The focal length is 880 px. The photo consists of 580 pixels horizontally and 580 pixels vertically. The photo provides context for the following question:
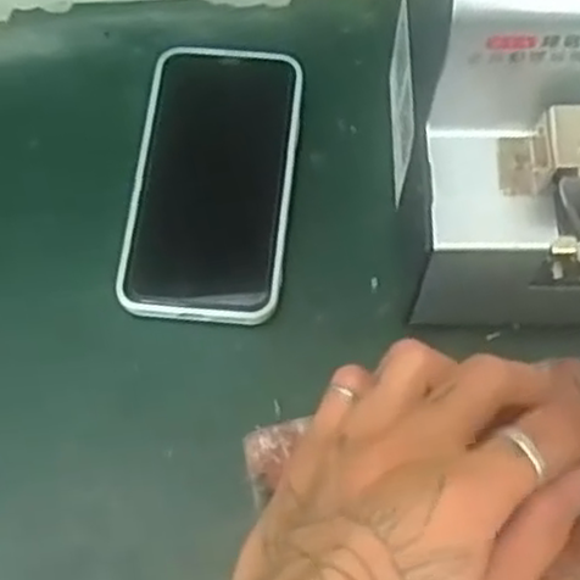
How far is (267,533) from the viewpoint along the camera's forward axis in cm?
30.4

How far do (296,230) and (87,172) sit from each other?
0.106 metres

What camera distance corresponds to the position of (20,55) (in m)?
0.467

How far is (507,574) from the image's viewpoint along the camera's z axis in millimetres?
278

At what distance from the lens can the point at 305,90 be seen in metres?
0.461

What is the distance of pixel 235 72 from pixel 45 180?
10.9 centimetres

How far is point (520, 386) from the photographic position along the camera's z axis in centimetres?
31.0

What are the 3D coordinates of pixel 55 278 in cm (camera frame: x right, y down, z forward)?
(-10.9, -0.5, 41.3)

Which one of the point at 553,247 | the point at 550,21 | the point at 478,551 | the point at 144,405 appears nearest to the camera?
the point at 478,551

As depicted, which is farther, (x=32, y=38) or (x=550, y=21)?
(x=32, y=38)

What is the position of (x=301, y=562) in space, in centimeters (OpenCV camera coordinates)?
(0.4, 8.8, 27.9)

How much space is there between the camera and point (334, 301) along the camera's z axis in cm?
41.3

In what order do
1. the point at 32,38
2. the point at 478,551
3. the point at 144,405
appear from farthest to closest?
the point at 32,38, the point at 144,405, the point at 478,551

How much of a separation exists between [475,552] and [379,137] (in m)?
0.246

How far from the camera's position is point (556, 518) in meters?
0.291

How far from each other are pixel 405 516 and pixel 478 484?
0.025 meters

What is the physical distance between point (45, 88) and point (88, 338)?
0.465 ft

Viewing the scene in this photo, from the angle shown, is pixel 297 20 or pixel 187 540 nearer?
pixel 187 540

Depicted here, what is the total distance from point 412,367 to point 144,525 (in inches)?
5.52

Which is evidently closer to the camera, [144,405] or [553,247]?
[553,247]

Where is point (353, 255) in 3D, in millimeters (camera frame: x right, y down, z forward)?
(31, -16, 425)

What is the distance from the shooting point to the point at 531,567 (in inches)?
11.23

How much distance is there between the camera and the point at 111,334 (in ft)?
1.309
